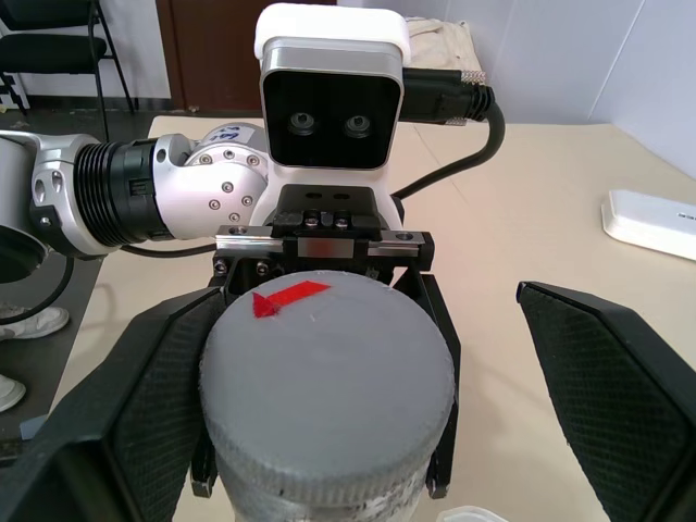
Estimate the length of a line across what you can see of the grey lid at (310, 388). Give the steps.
True size ≈ 4.5 cm
Endpoints: (201, 388), (452, 388)
Size in the image = 452 - 201 = 251 px
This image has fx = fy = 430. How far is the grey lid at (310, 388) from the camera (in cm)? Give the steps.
Depth = focal length × true size / size in the image = 430 × 4.5 / 251 = 7.7 cm
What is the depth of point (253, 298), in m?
0.091
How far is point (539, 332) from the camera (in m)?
0.093
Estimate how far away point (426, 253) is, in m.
0.146
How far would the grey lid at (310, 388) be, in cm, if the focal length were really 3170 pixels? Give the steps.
Depth = focal length × true size / size in the image = 3170 × 4.5 / 251 = 56.8 cm
